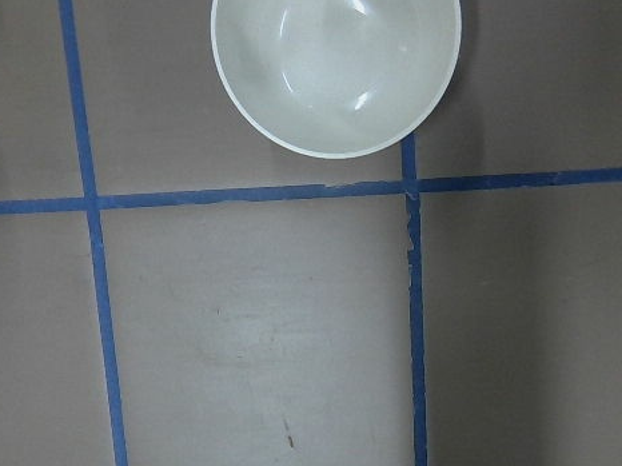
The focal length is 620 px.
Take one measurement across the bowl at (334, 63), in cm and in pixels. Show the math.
Physical size ≈ 14.3 cm
Edge pixels: (216, 67), (453, 67)
Apparent size = 453 − 216 = 237 px
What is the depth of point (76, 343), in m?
0.484
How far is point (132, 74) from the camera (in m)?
0.446
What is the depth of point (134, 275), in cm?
47.2
